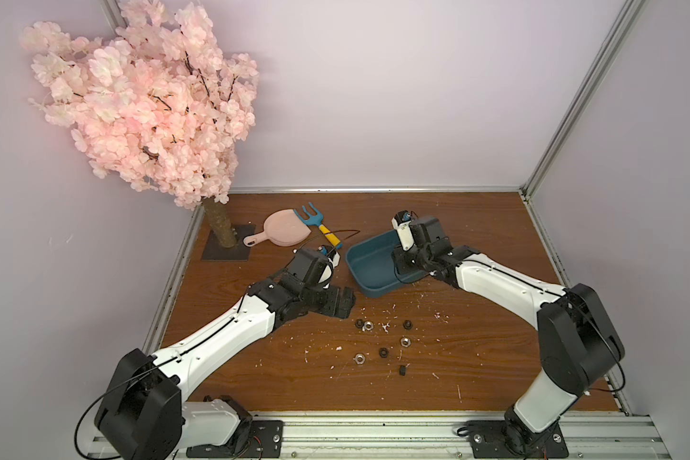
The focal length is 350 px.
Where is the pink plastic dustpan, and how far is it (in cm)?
(282, 227), 113.5 cm
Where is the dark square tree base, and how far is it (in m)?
(240, 251), 1.073 m
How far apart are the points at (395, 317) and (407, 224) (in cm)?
32.2
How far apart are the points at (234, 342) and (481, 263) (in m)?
0.430
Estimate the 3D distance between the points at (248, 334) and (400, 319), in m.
0.504
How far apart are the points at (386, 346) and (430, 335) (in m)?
0.120
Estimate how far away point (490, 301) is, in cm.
60.0
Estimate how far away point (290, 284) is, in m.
0.644
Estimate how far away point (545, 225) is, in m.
1.191
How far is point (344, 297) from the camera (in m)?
0.745
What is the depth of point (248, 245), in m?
1.052
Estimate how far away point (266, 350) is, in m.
0.880
